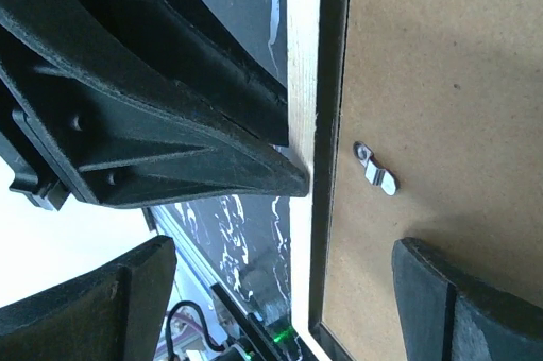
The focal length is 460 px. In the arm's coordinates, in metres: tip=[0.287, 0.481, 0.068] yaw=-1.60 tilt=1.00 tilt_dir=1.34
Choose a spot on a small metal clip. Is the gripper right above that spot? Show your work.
Small metal clip: pixel (382, 178)
Where the gripper would land: (362, 206)
Gap right in the image: about 0.007 m
Gap up in the image: about 0.019 m
Image right, in the arm's axes = (cos(yaw), sin(yaw)) = (cos(-1.60), sin(-1.60)) = (-0.029, -1.000)
Image up, in the arm's axes = (-sin(yaw), cos(yaw)) = (1.000, -0.029)
Move = gap right * image right + gap up * image up = 0.007 * (-0.029, -1.000) + 0.019 * (1.000, -0.029) = (0.019, -0.008) m
Target = tip + move = (0.287, 0.481) + (0.019, -0.008) = (0.306, 0.473) m
Distance to move = sqrt(0.019^2 + (-0.008)^2) = 0.021 m
Lined up (within 0.02 m)? 0.021 >= 0.02, so no
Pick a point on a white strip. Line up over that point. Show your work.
White strip: pixel (306, 51)
Where the gripper would land: (362, 206)
Gap right in the image: about -0.022 m
Gap up in the image: about 0.052 m
Image right, in the arm's axes = (cos(yaw), sin(yaw)) = (cos(-1.60), sin(-1.60)) = (-0.029, -1.000)
Image up, in the arm's axes = (-sin(yaw), cos(yaw)) = (1.000, -0.029)
Move = gap right * image right + gap up * image up = -0.022 * (-0.029, -1.000) + 0.052 * (1.000, -0.029) = (0.053, 0.020) m
Target = tip + move = (0.287, 0.481) + (0.053, 0.020) = (0.340, 0.501) m
Distance to move = sqrt(0.053^2 + 0.020^2) = 0.057 m
Already lined up (within 0.02 m)? 0.057 >= 0.02, so no
